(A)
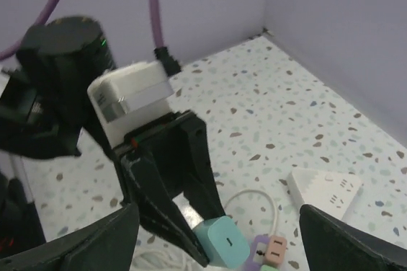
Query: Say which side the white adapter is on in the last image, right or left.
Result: right
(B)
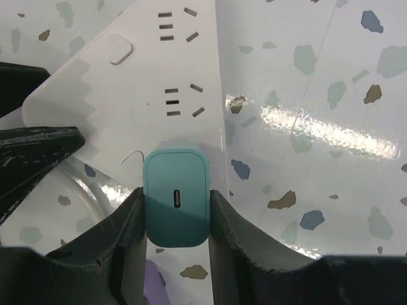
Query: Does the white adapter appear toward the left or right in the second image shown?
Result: left
